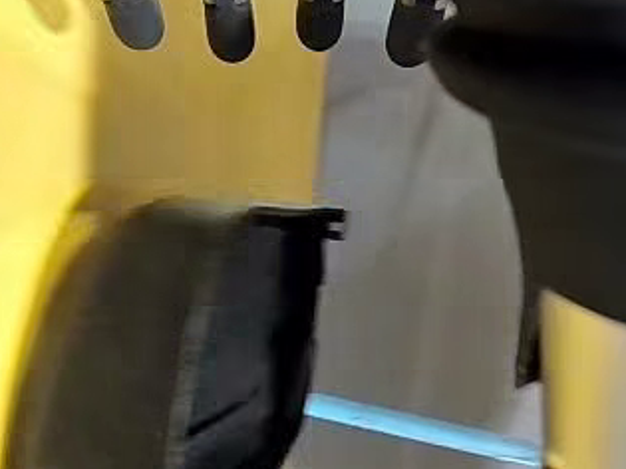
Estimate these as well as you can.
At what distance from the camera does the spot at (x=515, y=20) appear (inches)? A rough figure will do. Roughly 2 inches from the viewpoint.
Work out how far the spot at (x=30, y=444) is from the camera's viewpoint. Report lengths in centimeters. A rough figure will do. 18 centimeters.
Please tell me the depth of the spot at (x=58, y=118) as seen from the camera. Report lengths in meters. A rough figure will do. Around 0.18 meters.
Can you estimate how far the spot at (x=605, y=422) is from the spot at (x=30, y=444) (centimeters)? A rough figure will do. Just about 16 centimeters.
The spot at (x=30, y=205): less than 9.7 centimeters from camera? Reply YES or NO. NO
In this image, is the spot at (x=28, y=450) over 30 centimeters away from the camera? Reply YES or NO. NO
